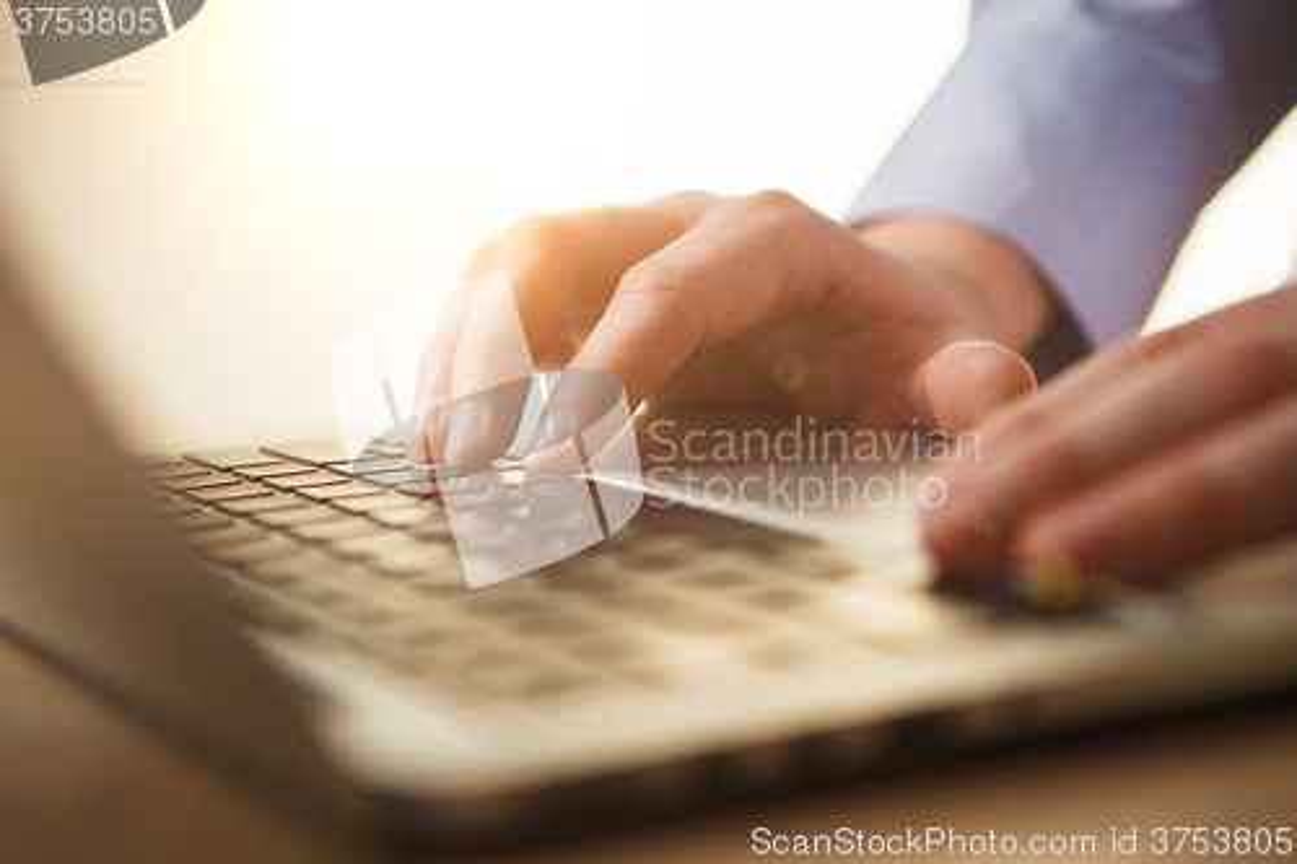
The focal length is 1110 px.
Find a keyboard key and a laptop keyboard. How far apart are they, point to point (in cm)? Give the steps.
Keyboard key: pixel (527, 681), depth ≈ 19.6 cm
Laptop keyboard: pixel (538, 621), depth ≈ 21.8 cm
Offset across the image ≈ 0.7 cm
Depth offset = 21.8 - 19.6 = 2.2 cm
Straight-line distance = sqrt(offset across the image^2 + depth offset^2) = sqrt(0.7^2 + 2.2^2) = 2.3 cm
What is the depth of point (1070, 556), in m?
0.229
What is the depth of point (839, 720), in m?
0.188
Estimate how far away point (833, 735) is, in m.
0.188
